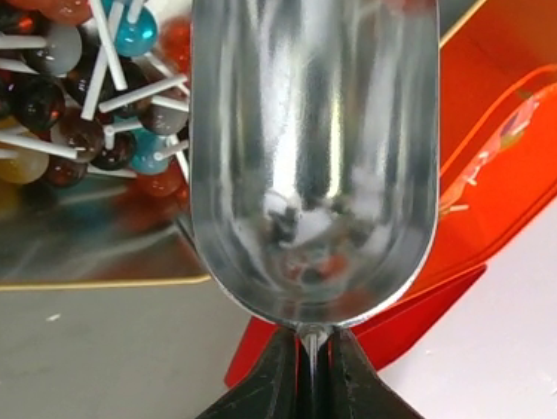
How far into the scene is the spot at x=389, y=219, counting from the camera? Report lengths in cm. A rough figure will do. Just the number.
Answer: 13
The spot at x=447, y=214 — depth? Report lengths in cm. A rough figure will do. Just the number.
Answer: 44
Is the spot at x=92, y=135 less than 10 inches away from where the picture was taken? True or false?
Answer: True
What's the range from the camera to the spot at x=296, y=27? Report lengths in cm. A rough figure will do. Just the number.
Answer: 13
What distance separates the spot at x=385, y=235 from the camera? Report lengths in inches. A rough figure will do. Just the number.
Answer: 5
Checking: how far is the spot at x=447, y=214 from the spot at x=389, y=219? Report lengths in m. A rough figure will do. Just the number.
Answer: 0.33
